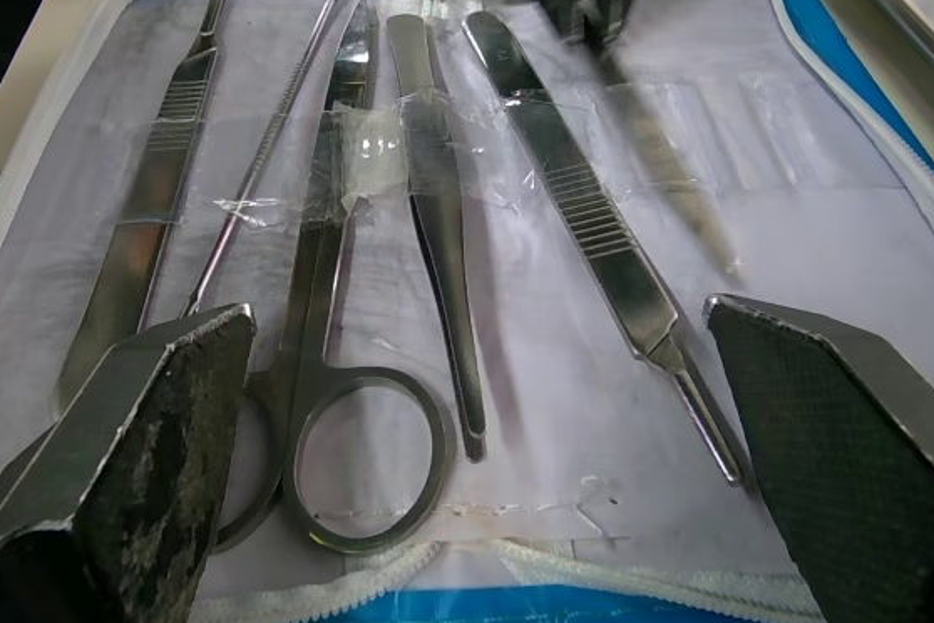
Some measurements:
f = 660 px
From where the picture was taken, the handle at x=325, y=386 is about 9.6 cm away.
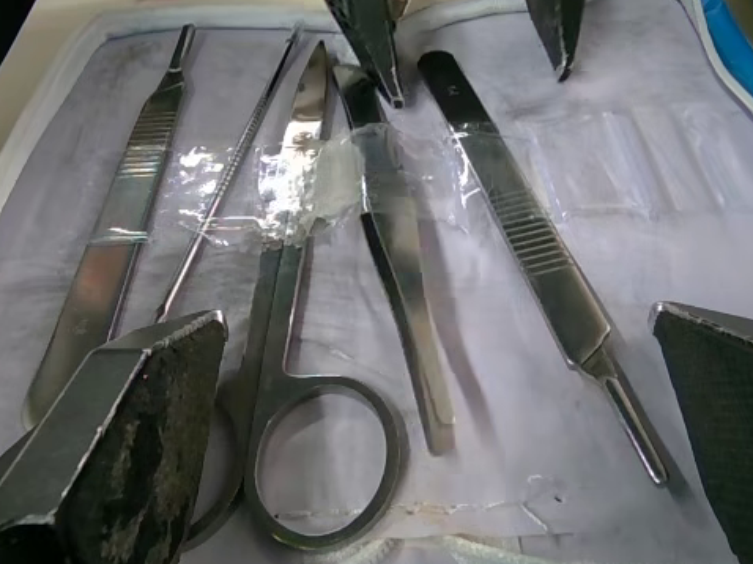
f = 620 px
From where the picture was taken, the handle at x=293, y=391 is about 9.9 cm away.
